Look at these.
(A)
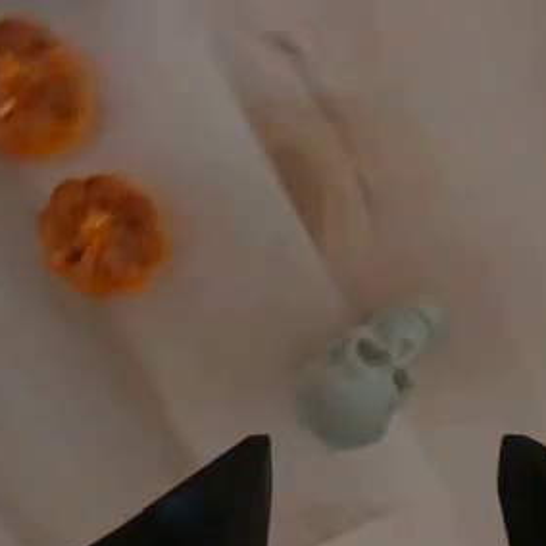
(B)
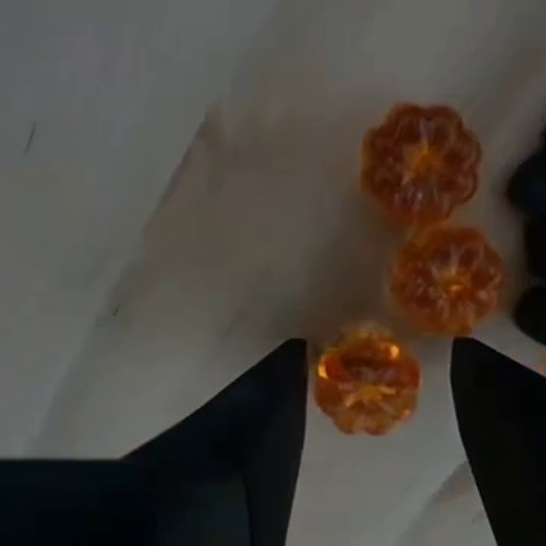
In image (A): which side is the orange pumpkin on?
left
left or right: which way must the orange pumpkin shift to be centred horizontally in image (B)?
left
